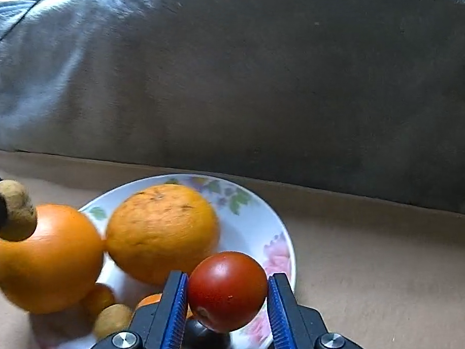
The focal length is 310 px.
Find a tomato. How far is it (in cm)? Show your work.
Pixel: (228, 290)
Edges: (199, 322), (254, 259)
Size in pixels = √((254 − 199)² + (322 − 259)²) = 84 px
Real size ≈ 3.2 cm
Depth = focal length × real size / size in pixels = 310 × 3.2 / 84 = 11.8 cm
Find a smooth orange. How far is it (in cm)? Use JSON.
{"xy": [50, 260], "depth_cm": 14.2}
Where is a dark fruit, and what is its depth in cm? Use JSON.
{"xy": [208, 341], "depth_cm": 13.8}
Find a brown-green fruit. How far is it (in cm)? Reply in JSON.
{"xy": [17, 210], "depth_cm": 10.6}
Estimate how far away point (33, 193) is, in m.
0.30
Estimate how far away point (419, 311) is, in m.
0.17
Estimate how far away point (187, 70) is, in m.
0.21
